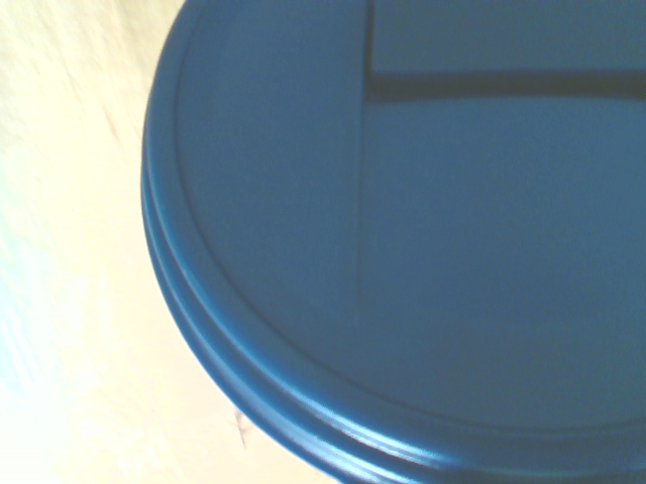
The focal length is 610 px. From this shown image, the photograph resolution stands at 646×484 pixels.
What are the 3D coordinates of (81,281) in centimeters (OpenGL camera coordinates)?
(-16.1, -3.0, -41.0)

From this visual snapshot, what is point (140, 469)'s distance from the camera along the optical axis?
55.9 cm

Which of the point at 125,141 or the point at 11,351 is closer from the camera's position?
the point at 125,141

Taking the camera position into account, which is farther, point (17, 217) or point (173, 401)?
point (173, 401)

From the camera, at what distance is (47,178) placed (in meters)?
0.356

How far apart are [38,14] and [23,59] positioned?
0.026 meters

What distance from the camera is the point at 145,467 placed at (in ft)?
1.833

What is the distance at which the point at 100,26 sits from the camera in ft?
0.997

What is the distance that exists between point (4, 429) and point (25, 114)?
0.299 m

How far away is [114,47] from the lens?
311 mm

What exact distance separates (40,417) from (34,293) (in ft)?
0.470

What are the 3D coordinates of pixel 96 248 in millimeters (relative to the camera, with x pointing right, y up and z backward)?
(-145, -8, -393)

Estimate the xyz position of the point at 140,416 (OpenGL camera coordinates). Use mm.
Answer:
(-152, -150, -511)

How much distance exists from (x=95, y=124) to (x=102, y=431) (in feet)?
0.959

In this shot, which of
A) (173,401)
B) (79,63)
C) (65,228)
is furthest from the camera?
(173,401)

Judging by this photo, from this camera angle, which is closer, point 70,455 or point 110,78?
point 110,78

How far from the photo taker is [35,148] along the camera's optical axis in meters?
0.343

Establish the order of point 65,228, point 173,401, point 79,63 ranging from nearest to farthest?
point 79,63 → point 65,228 → point 173,401

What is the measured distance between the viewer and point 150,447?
0.538m

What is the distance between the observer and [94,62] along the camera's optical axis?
0.315 m

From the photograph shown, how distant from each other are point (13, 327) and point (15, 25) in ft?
0.721

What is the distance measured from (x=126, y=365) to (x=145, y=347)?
2.6 centimetres

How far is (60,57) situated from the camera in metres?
0.312
